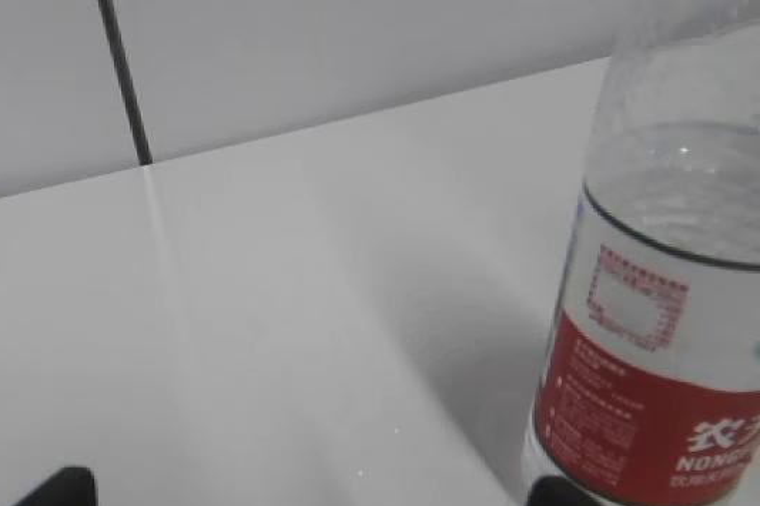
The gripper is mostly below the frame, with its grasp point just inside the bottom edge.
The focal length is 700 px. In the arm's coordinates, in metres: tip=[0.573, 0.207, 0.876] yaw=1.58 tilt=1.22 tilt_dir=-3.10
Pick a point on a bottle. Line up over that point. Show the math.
Bottle: pixel (660, 355)
Spot straight below the gripper: below the picture
Gap right in the picture ≈ 0.078 m
Gap up in the picture ≈ 0.049 m
Picture right, in the arm's axes = (cos(yaw), sin(yaw)) = (cos(1.58), sin(1.58)) = (-0.009, 1.000)
Picture up, in the arm's axes = (-sin(yaw), cos(yaw)) = (-1.000, -0.009)
Move = gap right * picture right + gap up * picture up = 0.078 * (-0.009, 1.000) + 0.049 * (-1.000, -0.009) = (-0.050, 0.078) m
New position = tip + move = (0.573, 0.207) + (-0.050, 0.078) = (0.523, 0.285) m
Length of the move = sqrt((-0.050)^2 + 0.078^2) = 0.093 m
Lined up to begin with (within 0.02 m)? 0.093 >= 0.02, so no
